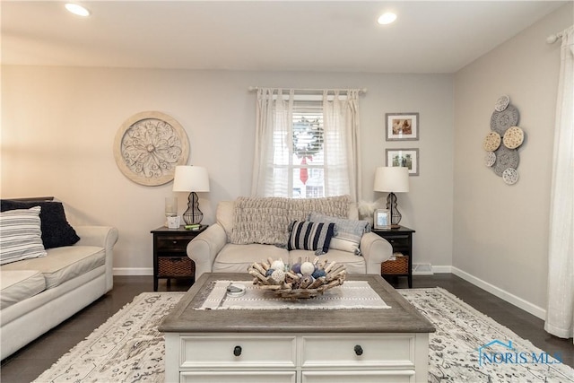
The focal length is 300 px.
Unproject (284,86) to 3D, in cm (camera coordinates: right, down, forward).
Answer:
(-3, -136, 387)

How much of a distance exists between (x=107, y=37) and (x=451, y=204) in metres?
4.43

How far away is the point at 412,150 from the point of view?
3947mm

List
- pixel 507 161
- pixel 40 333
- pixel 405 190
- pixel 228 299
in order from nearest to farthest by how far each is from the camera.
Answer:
pixel 228 299, pixel 40 333, pixel 507 161, pixel 405 190

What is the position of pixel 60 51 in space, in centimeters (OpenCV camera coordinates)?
(-252, -156, 333)

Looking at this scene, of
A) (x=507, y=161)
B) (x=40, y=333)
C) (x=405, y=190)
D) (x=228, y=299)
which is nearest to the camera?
(x=228, y=299)

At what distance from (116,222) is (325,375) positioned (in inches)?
135

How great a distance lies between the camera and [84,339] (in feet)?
7.27

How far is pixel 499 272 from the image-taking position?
10.2ft

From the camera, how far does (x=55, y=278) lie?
231cm

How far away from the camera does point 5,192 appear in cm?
377

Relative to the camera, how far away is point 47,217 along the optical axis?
2838mm

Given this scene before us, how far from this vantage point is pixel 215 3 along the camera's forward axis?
7.91ft

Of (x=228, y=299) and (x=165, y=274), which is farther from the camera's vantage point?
(x=165, y=274)

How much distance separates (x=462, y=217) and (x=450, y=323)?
173 centimetres

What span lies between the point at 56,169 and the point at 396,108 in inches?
175

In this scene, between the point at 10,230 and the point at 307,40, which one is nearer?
the point at 10,230

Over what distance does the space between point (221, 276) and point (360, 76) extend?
3.09 meters

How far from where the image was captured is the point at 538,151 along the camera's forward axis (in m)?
2.62

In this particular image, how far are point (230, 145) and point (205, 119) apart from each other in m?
0.45

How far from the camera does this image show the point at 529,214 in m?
2.73

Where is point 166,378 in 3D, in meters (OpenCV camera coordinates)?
(-0.55, 0.86, 1.38)

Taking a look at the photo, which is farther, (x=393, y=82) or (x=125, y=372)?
(x=393, y=82)
